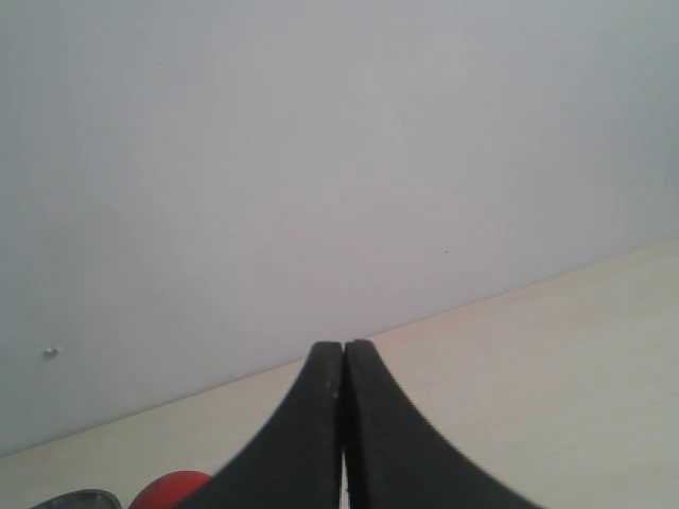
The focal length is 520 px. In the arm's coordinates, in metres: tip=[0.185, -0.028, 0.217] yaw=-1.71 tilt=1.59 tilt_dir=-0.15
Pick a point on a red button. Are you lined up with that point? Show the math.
Red button: pixel (175, 491)
Where the gripper would land, going straight down: below the picture
Offset right in the picture ≈ -0.199 m
Offset up in the picture ≈ 0.221 m
Picture right, in the arm's axes = (cos(yaw), sin(yaw)) = (cos(-1.71), sin(-1.71)) = (-0.139, -0.990)
Picture up, in the arm's axes = (-sin(yaw), cos(yaw)) = (0.990, -0.139)
Move = offset right * picture right + offset up * picture up = -0.199 * (-0.139, -0.990) + 0.221 * (0.990, -0.139) = (0.246, 0.166) m
Target = tip + move = (0.185, -0.028) + (0.246, 0.166) = (0.431, 0.138) m
Distance to move = sqrt(0.246^2 + 0.166^2) = 0.297 m
Lined up (within 0.02 m)? 0.297 >= 0.02, so no
